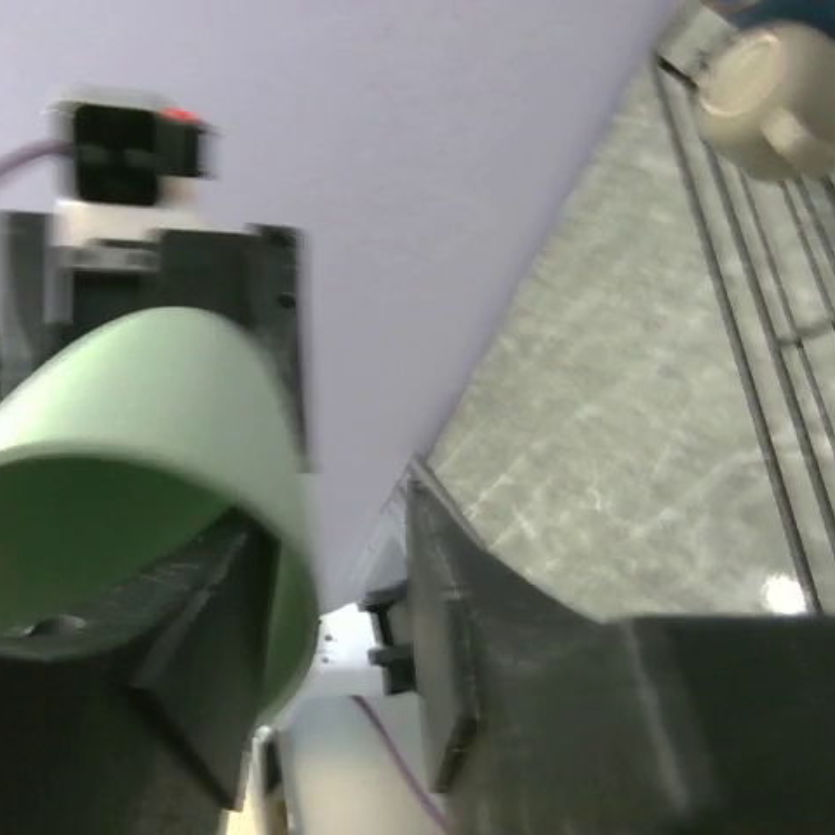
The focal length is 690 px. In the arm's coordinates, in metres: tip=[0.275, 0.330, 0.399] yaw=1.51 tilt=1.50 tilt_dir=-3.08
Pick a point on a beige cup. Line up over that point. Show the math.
Beige cup: pixel (781, 105)
Where the gripper would land: right of the image
Offset right in the image ≈ 0.054 m, after correcting for the viewing angle (in raw pixels, the point is left of the landing spot)
Offset up in the image ≈ 0.221 m
Image right, in the arm's axes = (cos(yaw), sin(yaw)) = (cos(1.51), sin(1.51)) = (0.061, 0.998)
Image up, in the arm's axes = (-sin(yaw), cos(yaw)) = (-0.998, 0.061)
Move = offset right × image right + offset up × image up = 0.054 × (0.061, 0.998) + 0.221 × (-0.998, 0.061) = (-0.217, 0.067) m
New position = tip + move = (0.275, 0.330) + (-0.217, 0.067) = (0.058, 0.397) m
Distance to move = √((-0.217)² + 0.067²) = 0.227 m
Lined up to begin with (within 0.02 m)? 0.227 ≥ 0.02, so no
